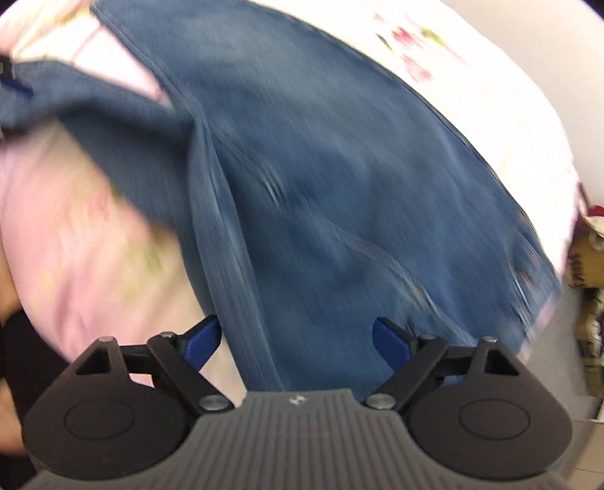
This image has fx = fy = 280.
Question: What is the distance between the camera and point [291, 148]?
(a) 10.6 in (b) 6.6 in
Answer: (a)

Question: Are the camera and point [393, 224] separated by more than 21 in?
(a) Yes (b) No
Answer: (b)

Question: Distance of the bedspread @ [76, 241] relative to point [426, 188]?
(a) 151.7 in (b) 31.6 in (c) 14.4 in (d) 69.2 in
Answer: (c)

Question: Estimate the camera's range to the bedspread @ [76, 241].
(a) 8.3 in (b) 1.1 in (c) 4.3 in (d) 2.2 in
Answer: (a)

